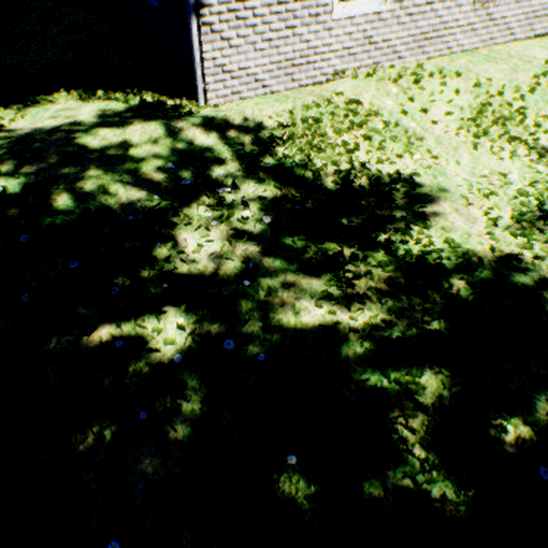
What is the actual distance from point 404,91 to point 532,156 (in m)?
1.92

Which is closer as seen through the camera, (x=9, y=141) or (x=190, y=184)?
(x=190, y=184)

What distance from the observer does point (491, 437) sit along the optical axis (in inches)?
128

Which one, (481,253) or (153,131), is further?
(153,131)

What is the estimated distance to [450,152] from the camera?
5751 millimetres

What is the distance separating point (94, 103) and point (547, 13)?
27.7ft

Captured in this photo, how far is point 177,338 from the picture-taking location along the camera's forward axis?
3791 millimetres

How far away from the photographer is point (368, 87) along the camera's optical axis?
6.58m

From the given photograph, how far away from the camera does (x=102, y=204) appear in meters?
4.65

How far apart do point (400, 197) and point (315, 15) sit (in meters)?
3.37

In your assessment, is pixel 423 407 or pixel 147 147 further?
pixel 147 147

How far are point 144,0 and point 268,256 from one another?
6.58m

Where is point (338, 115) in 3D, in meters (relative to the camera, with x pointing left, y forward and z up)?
(-0.82, 5.92, 2.06)

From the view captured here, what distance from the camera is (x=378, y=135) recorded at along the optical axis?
230 inches

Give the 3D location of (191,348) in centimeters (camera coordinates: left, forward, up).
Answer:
(65, 372, -57)

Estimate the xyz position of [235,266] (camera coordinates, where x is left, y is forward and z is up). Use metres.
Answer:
(0.37, 4.38, 0.09)

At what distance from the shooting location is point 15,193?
183 inches

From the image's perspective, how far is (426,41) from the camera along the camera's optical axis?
7.85 m

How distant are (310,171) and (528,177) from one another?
245 centimetres

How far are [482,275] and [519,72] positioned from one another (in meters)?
4.88

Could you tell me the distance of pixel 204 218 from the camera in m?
4.79

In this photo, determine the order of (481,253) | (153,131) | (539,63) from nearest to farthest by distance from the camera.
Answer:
(481,253) < (153,131) < (539,63)

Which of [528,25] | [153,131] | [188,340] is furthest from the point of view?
[528,25]
